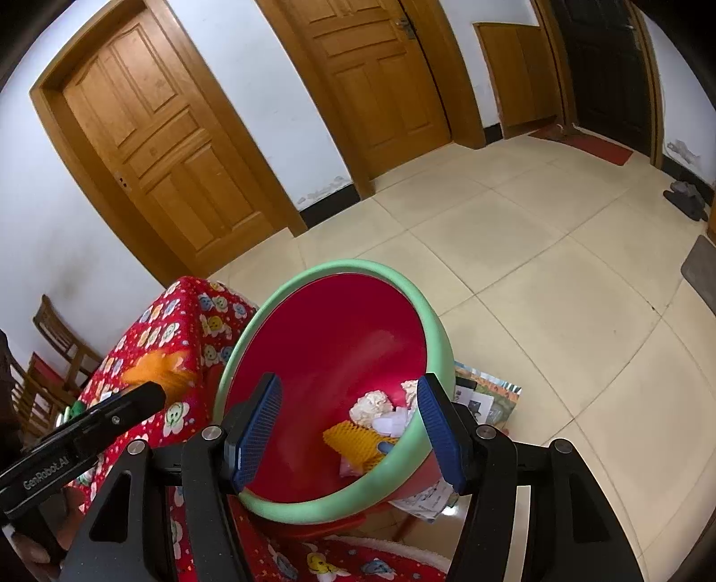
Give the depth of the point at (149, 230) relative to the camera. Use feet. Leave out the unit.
4
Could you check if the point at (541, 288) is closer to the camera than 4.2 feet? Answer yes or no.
yes
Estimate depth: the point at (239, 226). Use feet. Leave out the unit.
5
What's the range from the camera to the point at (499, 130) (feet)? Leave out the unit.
5
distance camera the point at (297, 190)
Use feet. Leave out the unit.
5
